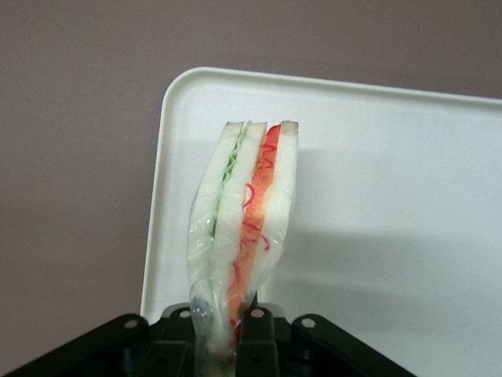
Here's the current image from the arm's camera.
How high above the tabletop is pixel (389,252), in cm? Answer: 0.0 centimetres
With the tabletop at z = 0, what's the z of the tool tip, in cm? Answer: 9.6 centimetres
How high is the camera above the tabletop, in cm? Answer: 25.6 centimetres
